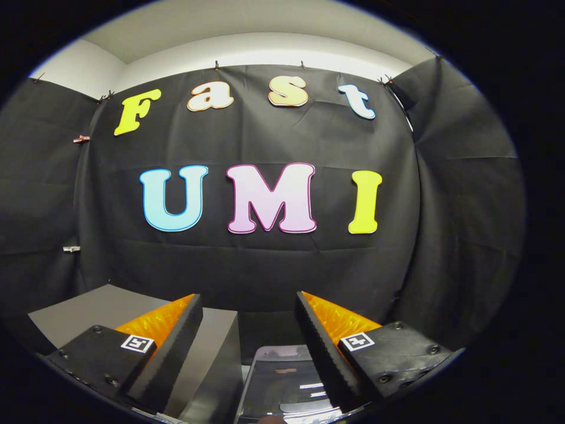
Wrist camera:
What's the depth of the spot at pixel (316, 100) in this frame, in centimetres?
It's roughly 68.5 centimetres from the lens.
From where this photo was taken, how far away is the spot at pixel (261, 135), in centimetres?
It's about 66.7 centimetres away.
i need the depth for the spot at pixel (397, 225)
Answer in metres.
It's 0.735 metres away.
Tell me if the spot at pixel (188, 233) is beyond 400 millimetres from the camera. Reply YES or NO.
YES.
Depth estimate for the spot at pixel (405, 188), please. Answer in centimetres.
Estimated at 73.6 centimetres.
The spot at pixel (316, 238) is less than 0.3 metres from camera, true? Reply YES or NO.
NO.
